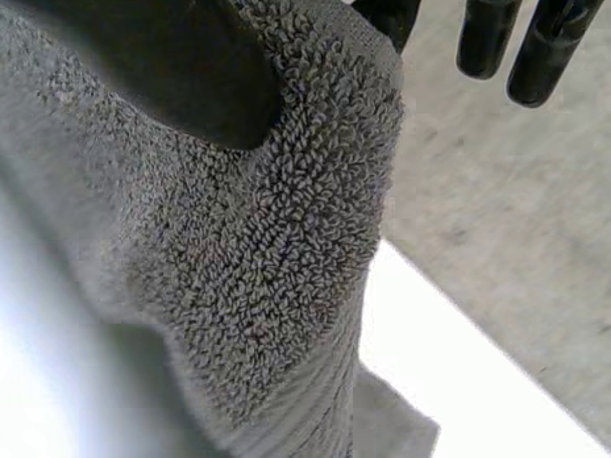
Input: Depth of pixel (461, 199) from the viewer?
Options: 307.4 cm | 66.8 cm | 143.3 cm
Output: 66.8 cm
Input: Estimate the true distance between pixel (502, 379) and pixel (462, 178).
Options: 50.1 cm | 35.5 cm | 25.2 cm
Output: 25.2 cm
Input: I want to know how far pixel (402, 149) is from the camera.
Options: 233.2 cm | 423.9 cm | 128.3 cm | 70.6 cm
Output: 70.6 cm
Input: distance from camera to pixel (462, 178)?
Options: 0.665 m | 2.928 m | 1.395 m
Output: 0.665 m
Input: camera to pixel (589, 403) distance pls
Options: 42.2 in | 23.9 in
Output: 23.9 in
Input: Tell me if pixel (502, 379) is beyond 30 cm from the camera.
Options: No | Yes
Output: Yes
